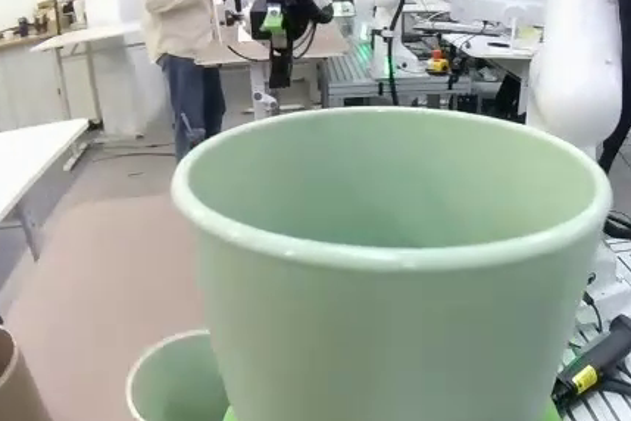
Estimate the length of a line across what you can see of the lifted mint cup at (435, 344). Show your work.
Actual size ≈ 5.9 cm
Edges: (214, 344), (565, 344)
Apparent size = 565 − 214 = 351 px
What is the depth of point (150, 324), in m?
0.56
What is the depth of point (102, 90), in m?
3.34
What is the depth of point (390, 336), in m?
0.07
